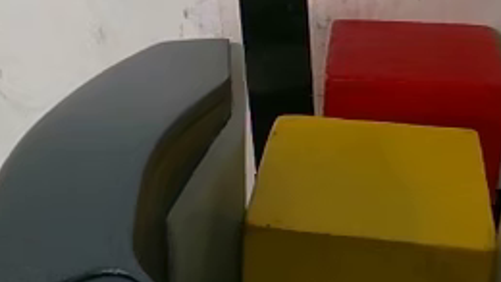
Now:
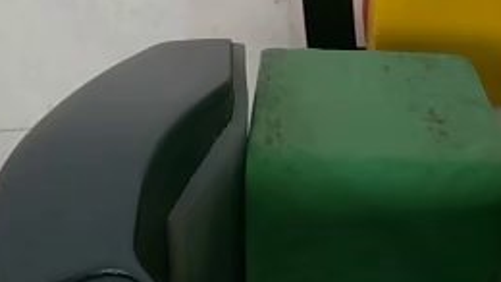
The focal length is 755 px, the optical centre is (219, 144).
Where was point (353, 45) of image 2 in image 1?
hidden
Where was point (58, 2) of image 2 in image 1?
out of view
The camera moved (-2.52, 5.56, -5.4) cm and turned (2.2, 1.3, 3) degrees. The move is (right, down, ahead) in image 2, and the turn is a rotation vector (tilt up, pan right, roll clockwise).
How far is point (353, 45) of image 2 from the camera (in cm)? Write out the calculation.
Same point in image 1: hidden, so can't triangulate
Depth ≈ 27.5 cm
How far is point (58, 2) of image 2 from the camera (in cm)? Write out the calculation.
Same point in image 1: out of view, so can't triangulate
Depth ≈ 28.1 cm
